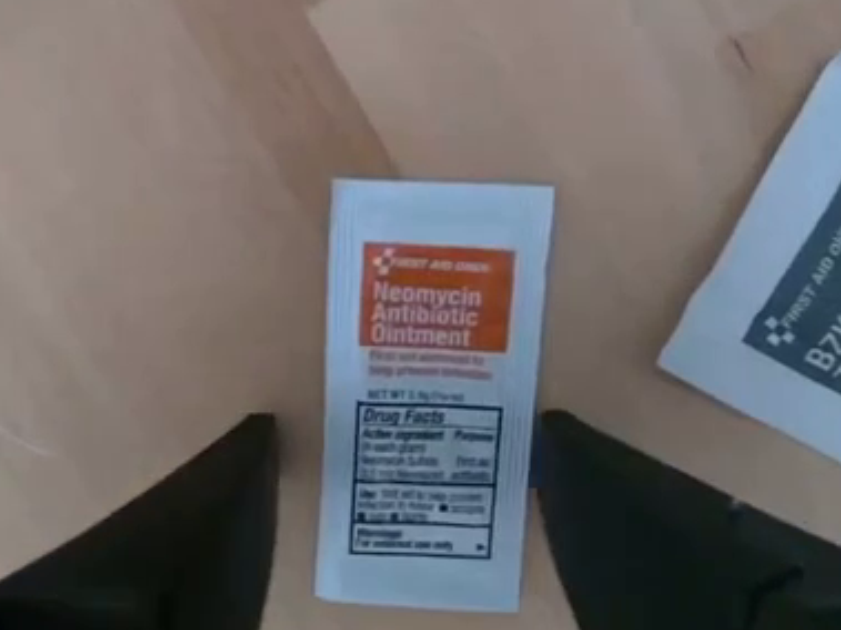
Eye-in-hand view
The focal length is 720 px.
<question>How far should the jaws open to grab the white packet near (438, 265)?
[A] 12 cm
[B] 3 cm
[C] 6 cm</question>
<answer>[B]</answer>
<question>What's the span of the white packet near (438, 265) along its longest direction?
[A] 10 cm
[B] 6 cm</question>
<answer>[B]</answer>
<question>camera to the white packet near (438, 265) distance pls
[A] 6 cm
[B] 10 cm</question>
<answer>[B]</answer>
